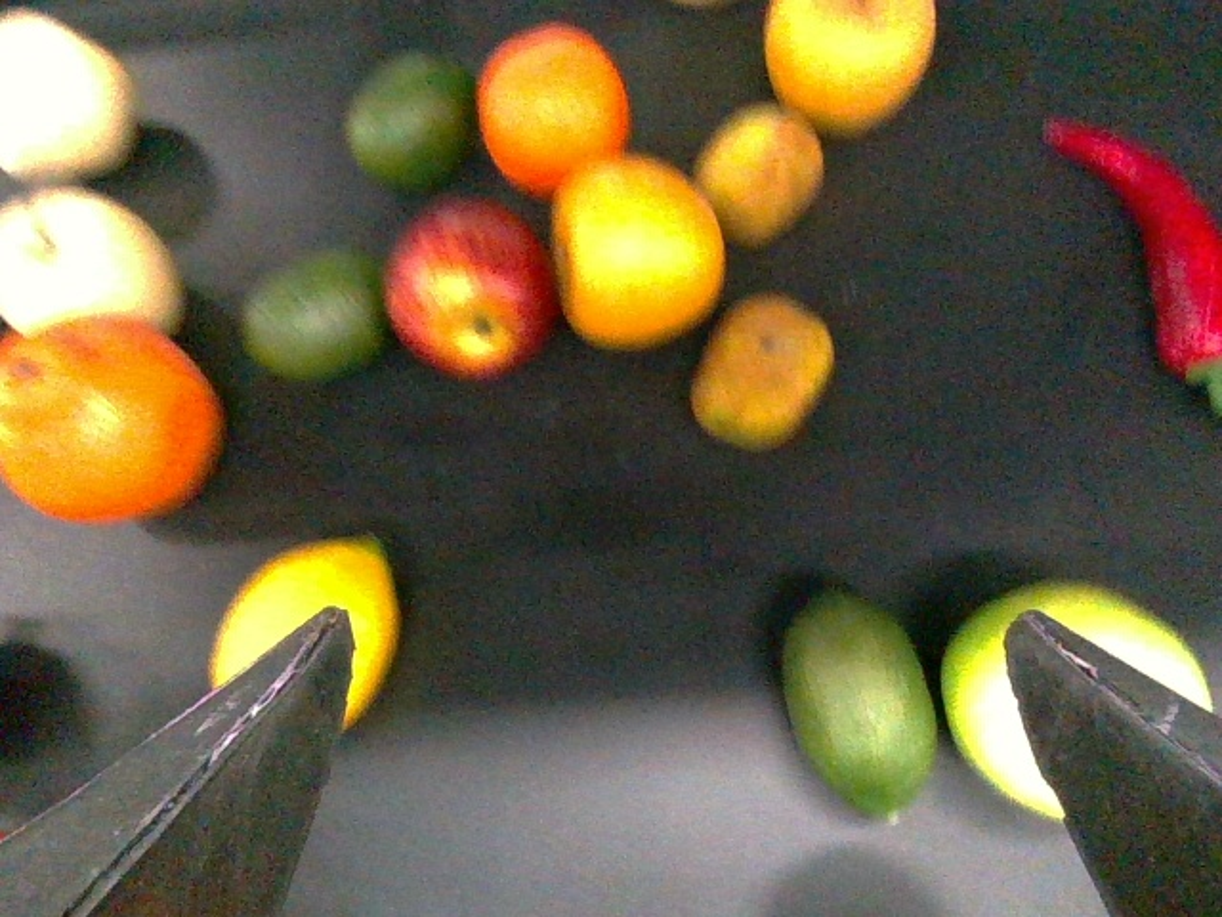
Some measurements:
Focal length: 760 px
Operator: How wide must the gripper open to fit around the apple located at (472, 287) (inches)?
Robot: Something like 2.8 inches.
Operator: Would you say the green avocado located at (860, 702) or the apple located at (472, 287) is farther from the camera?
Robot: It would be the apple.
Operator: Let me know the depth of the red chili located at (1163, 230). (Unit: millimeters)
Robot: Around 335 millimeters.
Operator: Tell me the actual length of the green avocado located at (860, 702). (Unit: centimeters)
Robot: It's 7.8 centimeters long.
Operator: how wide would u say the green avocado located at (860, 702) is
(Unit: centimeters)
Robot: That'd be about 4.8 centimeters.
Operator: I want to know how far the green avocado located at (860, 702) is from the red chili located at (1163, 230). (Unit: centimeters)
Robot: They're about 25.9 centimeters apart.
